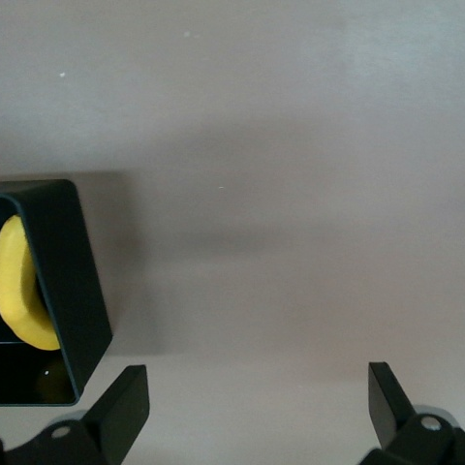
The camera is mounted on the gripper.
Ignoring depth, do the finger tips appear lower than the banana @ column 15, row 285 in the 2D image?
yes
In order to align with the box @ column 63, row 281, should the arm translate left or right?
left
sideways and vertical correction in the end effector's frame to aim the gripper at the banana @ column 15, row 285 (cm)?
left: 30.3 cm, down: 3.2 cm
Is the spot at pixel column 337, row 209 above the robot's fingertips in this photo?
yes
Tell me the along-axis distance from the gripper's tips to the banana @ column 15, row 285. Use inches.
~10.8 in
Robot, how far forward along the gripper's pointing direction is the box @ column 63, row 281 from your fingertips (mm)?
~226 mm
